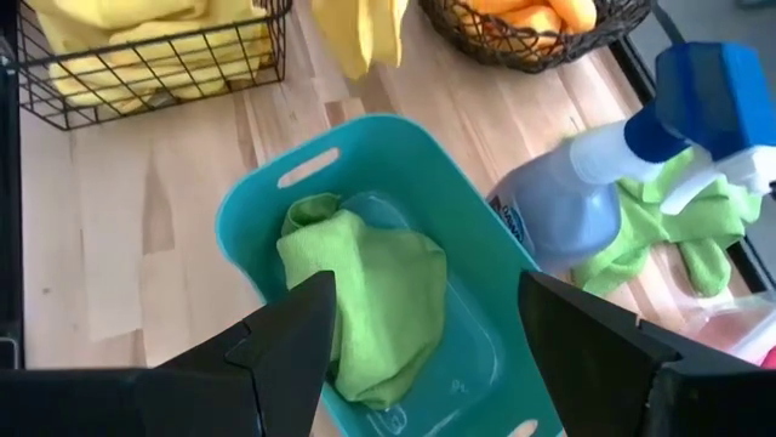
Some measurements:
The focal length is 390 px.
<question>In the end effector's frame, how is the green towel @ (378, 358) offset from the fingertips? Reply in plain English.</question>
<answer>Using the gripper's own axes, the move from the fingertips to the green towel @ (378, 358) is 24 mm to the left, 151 mm down and 151 mm forward.</answer>
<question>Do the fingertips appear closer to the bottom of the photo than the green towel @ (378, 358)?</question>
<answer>No.</answer>
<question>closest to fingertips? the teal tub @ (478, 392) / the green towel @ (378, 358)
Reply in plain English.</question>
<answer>The fingertips lie closer to one of the teal tub @ (478, 392) and the green towel @ (378, 358): the green towel.</answer>
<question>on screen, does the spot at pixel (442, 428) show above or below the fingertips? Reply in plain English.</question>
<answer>In the shot, the spot at pixel (442, 428) is below the fingertips.</answer>
